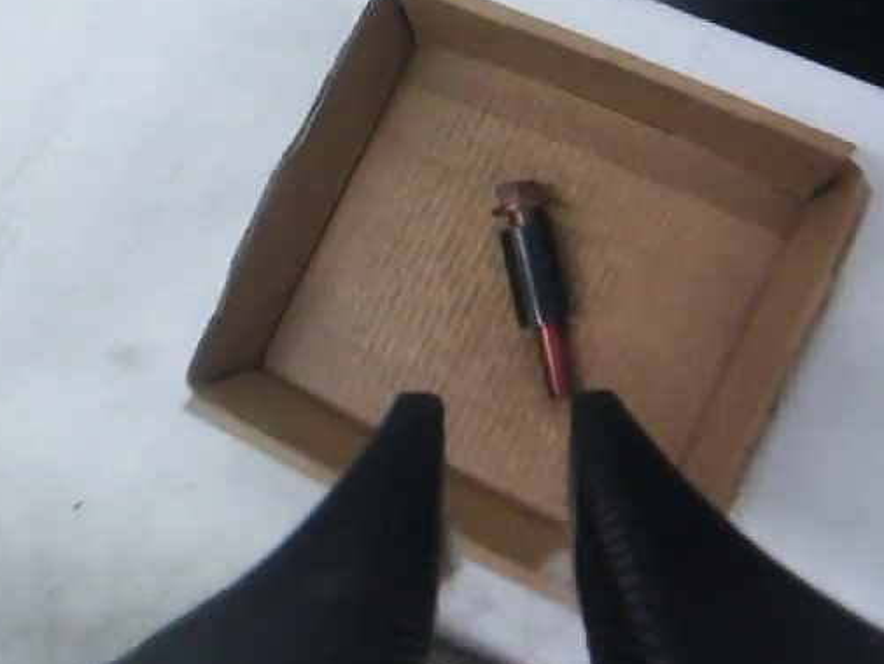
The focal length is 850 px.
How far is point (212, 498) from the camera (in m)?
0.300
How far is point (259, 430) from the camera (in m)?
0.261
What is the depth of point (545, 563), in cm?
25.5
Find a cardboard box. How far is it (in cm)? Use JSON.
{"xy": [709, 211], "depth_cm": 28.8}
